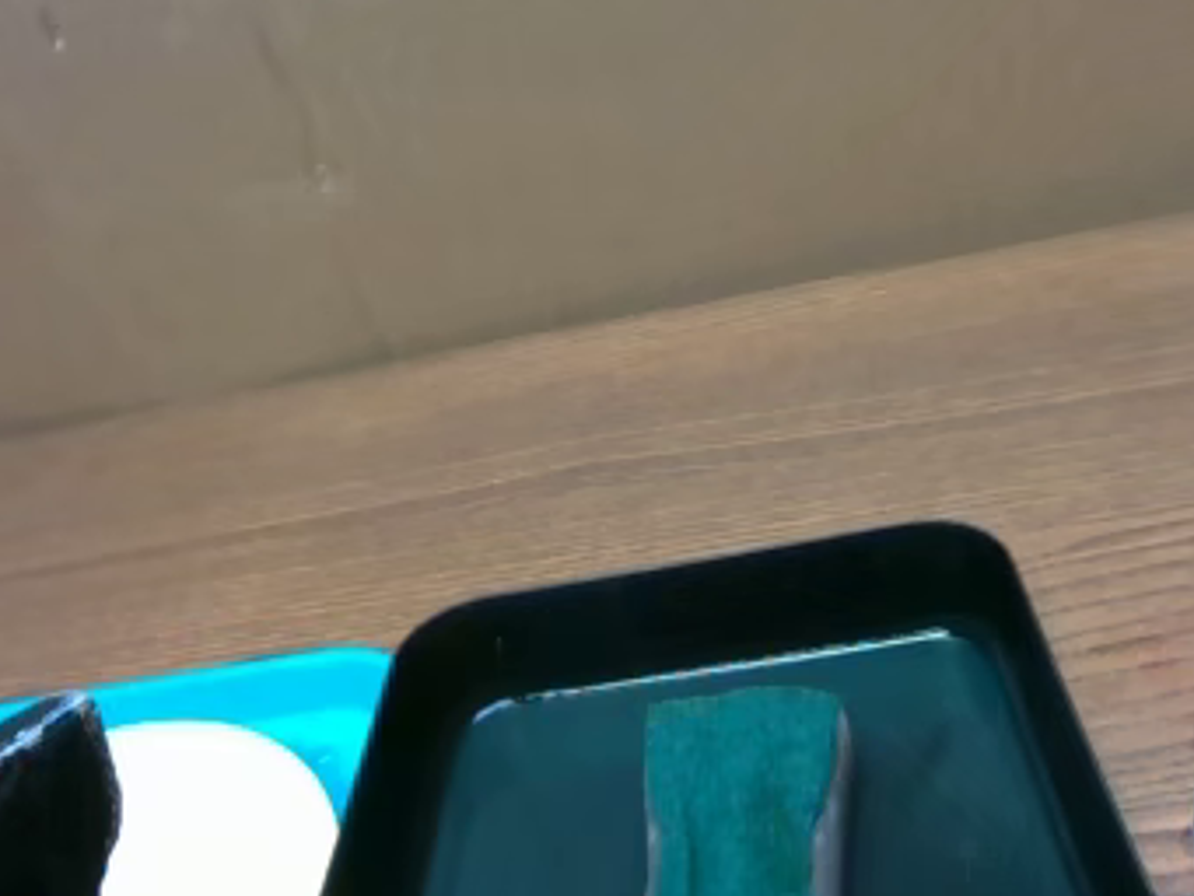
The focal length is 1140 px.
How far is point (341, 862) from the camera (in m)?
0.28
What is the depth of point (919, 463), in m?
0.45
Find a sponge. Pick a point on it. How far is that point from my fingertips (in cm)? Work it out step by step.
Where the fingertips would meet: at (649, 759), depth: about 9.5 cm
Sponge: at (747, 820), depth: about 27.7 cm
Forward = object depth - fingertip depth = 27.7 - 9.5 = 18.2 cm
Right of the fingertips: about 2.4 cm
Down from the fingertips: about 8.2 cm
Total distance = sqrt(forward^2 + right^2 + down^2) = sqrt(18.2^2 + 2.4^2 + 8.2^2) = 20.1 cm
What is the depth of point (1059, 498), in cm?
41.0
